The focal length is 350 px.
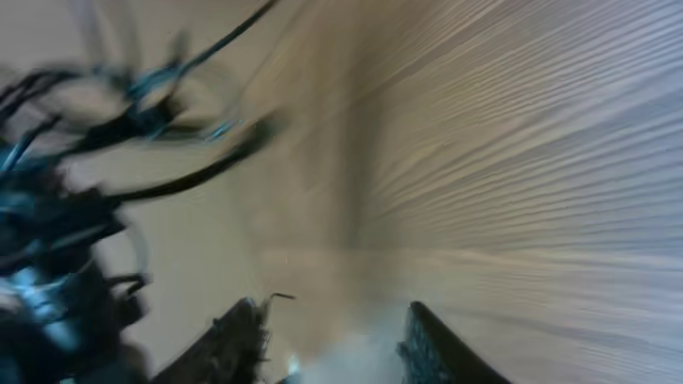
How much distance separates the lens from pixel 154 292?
2.777ft

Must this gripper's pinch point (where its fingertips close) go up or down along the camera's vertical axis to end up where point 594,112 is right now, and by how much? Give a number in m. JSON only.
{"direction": "up", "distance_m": 0.091}

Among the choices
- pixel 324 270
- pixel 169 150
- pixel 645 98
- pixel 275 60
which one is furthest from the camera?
pixel 169 150

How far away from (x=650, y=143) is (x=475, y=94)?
0.447 ft

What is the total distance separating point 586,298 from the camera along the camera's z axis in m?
0.29

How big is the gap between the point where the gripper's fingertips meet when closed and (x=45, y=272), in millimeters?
238

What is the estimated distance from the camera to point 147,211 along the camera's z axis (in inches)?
33.94

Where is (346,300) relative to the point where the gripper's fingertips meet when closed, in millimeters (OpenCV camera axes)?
(14, 165, 534)

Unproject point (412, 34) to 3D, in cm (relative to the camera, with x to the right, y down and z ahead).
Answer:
(7.8, -16.3, 36.2)

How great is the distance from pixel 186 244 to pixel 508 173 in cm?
81.9

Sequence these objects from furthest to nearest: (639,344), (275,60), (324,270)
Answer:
1. (324,270)
2. (275,60)
3. (639,344)

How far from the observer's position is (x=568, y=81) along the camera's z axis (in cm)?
25.9

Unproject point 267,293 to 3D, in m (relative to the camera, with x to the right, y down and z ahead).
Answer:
(-0.206, 0.301, 1.002)

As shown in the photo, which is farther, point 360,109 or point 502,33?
point 360,109

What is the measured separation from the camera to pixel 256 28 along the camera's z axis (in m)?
0.54

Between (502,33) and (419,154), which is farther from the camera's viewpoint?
(419,154)

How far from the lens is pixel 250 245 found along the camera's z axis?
988 millimetres

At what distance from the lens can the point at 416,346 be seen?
8.3 cm

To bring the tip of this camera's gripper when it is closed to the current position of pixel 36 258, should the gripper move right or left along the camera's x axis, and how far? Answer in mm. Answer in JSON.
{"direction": "left", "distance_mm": 195}

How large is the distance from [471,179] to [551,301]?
132 mm

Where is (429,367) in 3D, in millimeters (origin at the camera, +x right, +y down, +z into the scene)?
(20, 38, 74)

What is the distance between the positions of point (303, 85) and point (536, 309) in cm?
43.9

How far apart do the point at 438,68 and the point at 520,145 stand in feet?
0.37

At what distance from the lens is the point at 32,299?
0.24 metres

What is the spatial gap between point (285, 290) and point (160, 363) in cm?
34.2

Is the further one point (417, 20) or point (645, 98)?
point (417, 20)

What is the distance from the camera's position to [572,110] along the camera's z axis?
262 millimetres
